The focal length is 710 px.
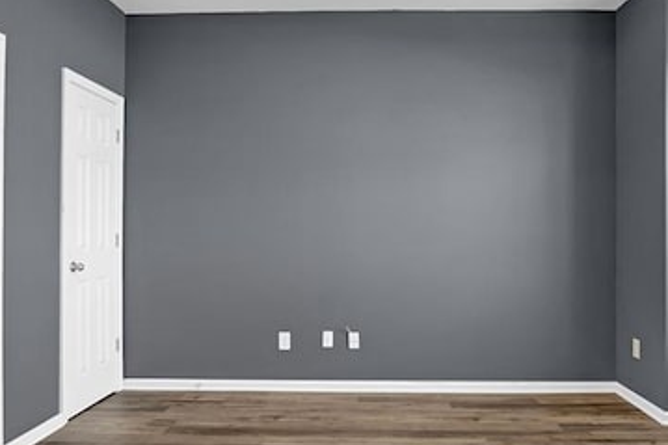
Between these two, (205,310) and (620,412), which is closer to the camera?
(620,412)

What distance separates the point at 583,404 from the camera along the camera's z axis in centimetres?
456

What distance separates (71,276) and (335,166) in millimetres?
1916

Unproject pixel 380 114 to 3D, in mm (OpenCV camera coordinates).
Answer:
(342, -779, 5108)

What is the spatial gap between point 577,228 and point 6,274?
3.64m

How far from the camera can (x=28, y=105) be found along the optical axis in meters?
3.84

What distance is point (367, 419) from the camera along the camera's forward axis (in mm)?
4279

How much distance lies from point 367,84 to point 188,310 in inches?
82.1

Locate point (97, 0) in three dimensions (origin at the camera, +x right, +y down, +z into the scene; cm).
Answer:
(-154, -145, 476)

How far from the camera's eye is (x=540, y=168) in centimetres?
500

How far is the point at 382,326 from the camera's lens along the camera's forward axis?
5.07 metres

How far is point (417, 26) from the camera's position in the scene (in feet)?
16.7

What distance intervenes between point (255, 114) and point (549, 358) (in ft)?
9.05

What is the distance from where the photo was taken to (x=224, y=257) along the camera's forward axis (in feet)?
17.0

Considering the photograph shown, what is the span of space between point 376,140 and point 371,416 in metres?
1.95

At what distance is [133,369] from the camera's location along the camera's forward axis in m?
5.22

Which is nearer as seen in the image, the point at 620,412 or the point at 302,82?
the point at 620,412

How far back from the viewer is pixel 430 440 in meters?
3.83

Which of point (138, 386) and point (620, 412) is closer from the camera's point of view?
point (620, 412)

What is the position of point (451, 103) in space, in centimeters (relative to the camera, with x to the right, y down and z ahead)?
(85, -86, 506)

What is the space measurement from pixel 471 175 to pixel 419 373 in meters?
1.47
